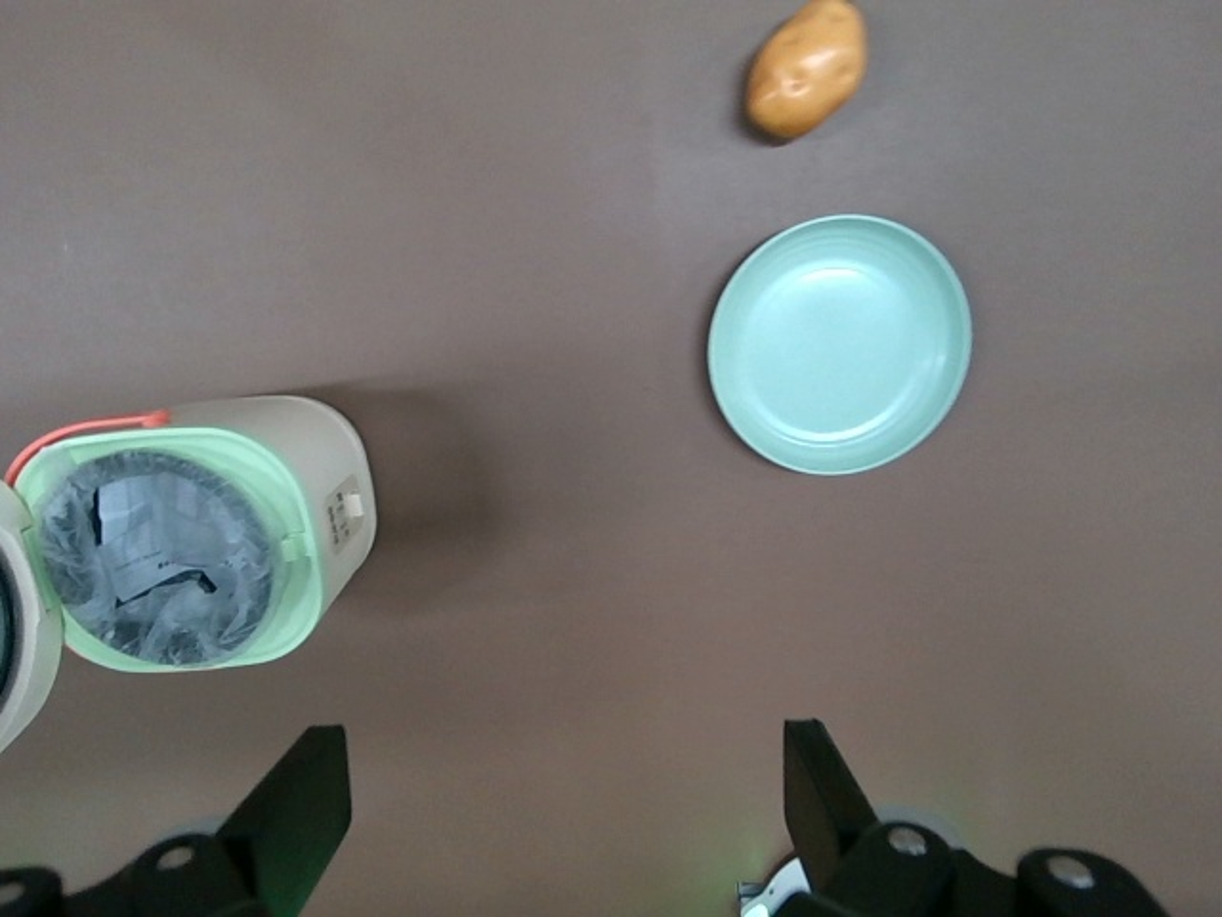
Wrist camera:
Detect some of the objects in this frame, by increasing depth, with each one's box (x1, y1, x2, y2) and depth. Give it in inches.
1. white and green container: [0, 395, 376, 749]; 17.1 in
2. clear plastic bag: [38, 451, 275, 667]; 17.2 in
3. brown potato: [747, 0, 867, 139]; 19.0 in
4. light blue plate: [708, 216, 972, 474]; 22.8 in

